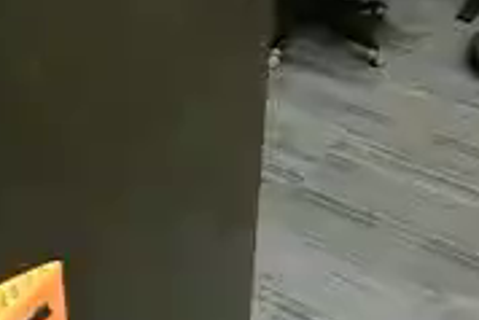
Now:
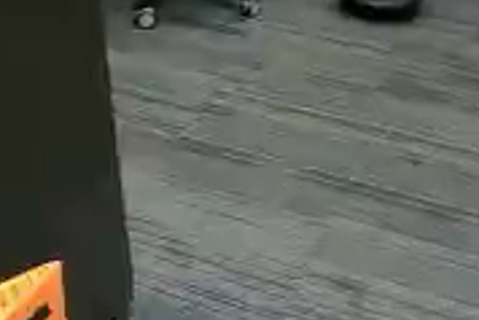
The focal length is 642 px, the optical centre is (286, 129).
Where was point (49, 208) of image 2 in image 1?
[201, 274]
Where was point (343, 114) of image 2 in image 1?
[471, 182]
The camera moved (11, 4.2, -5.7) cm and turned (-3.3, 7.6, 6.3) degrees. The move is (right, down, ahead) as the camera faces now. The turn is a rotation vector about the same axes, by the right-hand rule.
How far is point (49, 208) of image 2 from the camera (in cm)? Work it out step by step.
In image 1: (201, 274)
Lens distortion: small
With the camera's turn undone = (201, 274) rotated by (3.3, -7.6, -6.3) degrees = (129, 252)
Shift in x = 129 - 49 = 80 px
Pixels from centre = 129 - 286 = -157 px
Depth = (focal length × move right - pixels from centre × move ahead) / shift = (642 × 11 - (-157) × (-5.7)) / 80 = (7062 - 894.9) / 80 = 6167.1 / 80 = 77.1 cm
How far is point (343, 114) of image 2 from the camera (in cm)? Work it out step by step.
In image 1: (471, 182)
Lens distortion: small
With the camera's turn undone = (471, 182) rotated by (3.3, -7.6, -6.3) degrees = (384, 129)
Shift in x = 384 - 343 = 41 px
Pixels from centre = 384 - 286 = 98 px
Depth = (focal length × move right - pixels from centre × move ahead) / shift = (642 × 11 - 98 × (-5.7)) / 41 = (7062 - (-558.6)) / 41 = 7620.6 / 41 = 185.9 cm
